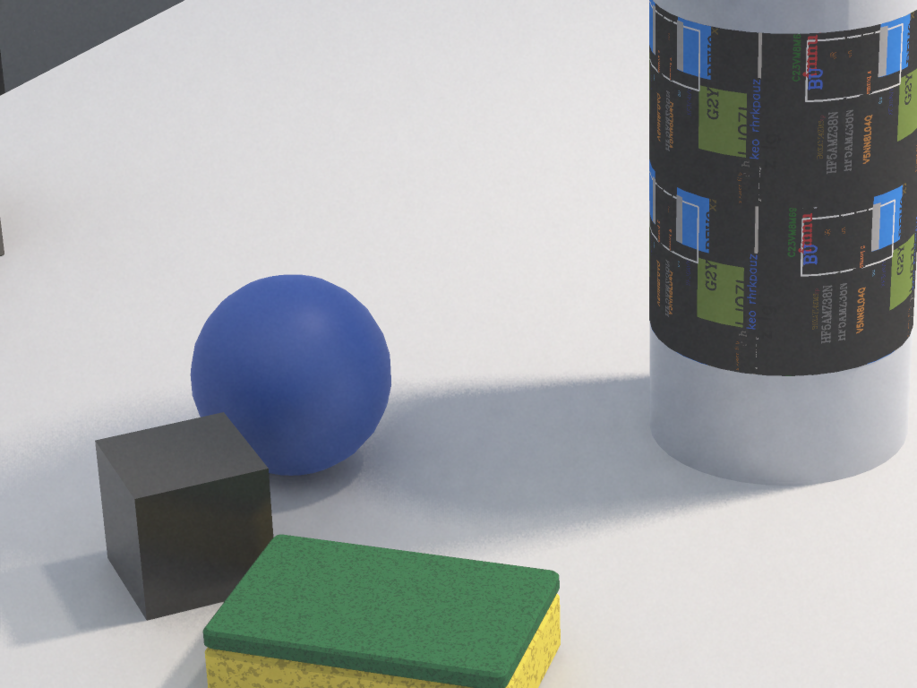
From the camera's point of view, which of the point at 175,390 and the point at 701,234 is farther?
the point at 175,390

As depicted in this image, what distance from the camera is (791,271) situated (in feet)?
2.595

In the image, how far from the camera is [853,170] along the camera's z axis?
0.780 meters

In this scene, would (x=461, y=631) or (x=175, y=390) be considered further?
(x=175, y=390)

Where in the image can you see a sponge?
(381, 621)

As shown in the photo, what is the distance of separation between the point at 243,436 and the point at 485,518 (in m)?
0.087

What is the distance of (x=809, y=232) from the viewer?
78.5cm

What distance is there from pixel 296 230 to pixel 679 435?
0.253 m

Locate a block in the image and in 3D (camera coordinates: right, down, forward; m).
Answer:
[183, 511], at (-0.082, 0.050, 0.751)

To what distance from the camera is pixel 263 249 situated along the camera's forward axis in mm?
1017

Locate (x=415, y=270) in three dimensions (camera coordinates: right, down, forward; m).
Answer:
(-0.017, -0.029, 0.993)

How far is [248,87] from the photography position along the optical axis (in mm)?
1195

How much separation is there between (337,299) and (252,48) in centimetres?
45.2

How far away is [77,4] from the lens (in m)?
3.676

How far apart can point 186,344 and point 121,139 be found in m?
0.226

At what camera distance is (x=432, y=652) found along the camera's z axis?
691 millimetres

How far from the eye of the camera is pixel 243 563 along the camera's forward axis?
76.7 centimetres

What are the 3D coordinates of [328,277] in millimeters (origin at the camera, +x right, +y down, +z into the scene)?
(-51, -26, 990)

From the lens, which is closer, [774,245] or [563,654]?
[563,654]
